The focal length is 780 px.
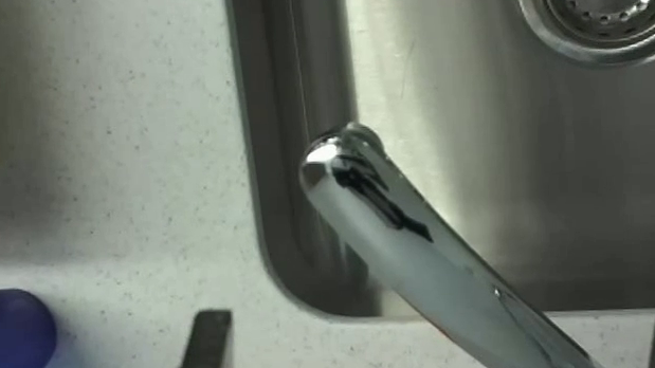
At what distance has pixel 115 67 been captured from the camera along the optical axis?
390 millimetres

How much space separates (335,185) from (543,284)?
0.609ft

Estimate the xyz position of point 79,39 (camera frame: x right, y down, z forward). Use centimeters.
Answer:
(-12.5, -7.3, 39.2)

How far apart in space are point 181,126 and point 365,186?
0.188 meters

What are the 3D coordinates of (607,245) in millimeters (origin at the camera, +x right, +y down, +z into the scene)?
(129, 29, 364)

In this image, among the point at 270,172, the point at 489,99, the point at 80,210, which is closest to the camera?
the point at 489,99

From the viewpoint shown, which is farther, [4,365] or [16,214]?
[16,214]

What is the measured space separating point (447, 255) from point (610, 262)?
0.165 metres

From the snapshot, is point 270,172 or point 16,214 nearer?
point 270,172

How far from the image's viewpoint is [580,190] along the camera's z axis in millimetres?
363

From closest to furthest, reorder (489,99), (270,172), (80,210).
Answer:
(489,99)
(270,172)
(80,210)

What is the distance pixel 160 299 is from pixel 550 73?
225mm

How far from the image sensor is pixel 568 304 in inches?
14.74

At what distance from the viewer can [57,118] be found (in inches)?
15.87

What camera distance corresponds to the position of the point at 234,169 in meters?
0.387

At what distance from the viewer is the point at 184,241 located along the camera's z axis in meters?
0.399

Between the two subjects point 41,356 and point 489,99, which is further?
point 41,356

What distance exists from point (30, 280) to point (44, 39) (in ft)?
0.436

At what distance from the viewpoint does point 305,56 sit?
1.219 feet

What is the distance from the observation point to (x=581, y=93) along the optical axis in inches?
14.15

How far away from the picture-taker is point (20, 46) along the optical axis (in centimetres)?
40.1

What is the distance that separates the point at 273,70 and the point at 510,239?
0.138 metres

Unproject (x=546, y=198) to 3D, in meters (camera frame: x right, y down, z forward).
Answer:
(0.101, 0.007, 0.365)
